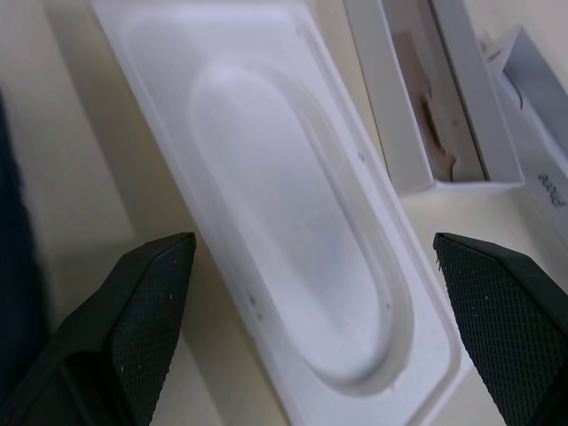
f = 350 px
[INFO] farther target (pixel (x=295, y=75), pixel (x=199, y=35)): pixel (x=295, y=75)
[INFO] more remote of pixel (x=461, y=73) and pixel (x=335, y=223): pixel (x=461, y=73)
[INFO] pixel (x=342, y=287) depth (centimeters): 13.8
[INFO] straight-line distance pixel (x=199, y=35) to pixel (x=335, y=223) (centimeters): 9.0
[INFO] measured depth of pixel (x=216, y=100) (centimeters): 12.9
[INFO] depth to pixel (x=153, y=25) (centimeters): 12.1
